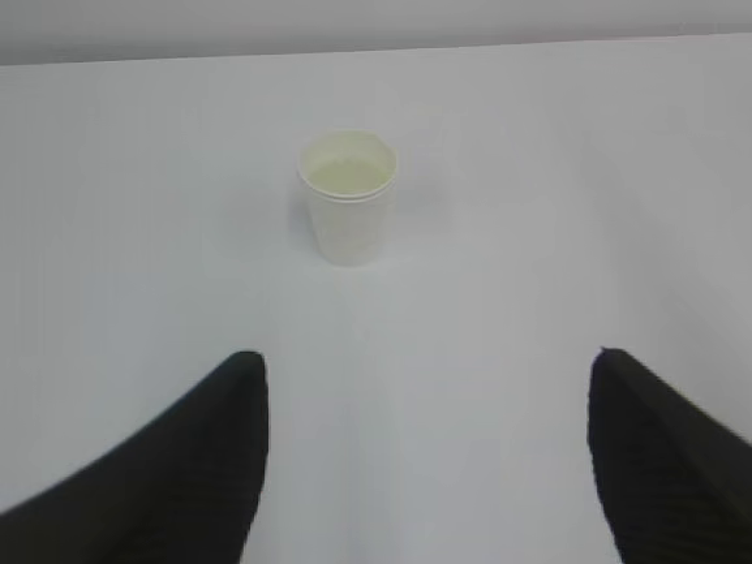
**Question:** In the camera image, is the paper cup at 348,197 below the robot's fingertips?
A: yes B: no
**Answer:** B

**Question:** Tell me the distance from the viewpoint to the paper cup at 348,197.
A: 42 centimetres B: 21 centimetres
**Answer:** A

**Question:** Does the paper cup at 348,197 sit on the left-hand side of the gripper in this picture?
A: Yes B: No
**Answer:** A

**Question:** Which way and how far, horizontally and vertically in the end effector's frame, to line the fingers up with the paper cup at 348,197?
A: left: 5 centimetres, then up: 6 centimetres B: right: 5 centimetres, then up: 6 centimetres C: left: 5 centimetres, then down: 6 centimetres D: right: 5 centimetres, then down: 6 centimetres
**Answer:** C

